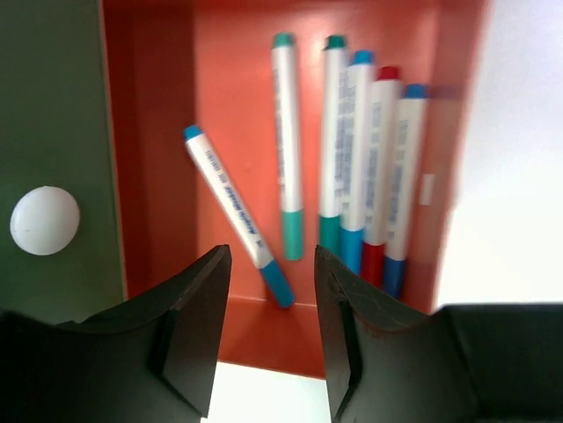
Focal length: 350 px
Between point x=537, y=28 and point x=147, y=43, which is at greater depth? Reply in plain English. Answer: Given point x=537, y=28 and point x=147, y=43, the farther one from the lens is point x=147, y=43.
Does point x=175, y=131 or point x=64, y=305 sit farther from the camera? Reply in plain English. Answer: For point x=175, y=131 versus point x=64, y=305, the deeper object is point x=175, y=131.
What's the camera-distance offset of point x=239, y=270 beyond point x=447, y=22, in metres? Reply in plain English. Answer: Taking point x=447, y=22 as the reference, point x=239, y=270 is farther away by 0.076 m.
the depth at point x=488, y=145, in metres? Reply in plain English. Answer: Relative to the camera, point x=488, y=145 sits at a depth of 0.181 m.
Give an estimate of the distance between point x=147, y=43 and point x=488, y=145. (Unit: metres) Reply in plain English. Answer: Going straight from point x=147, y=43 to point x=488, y=145 covers 0.194 m.
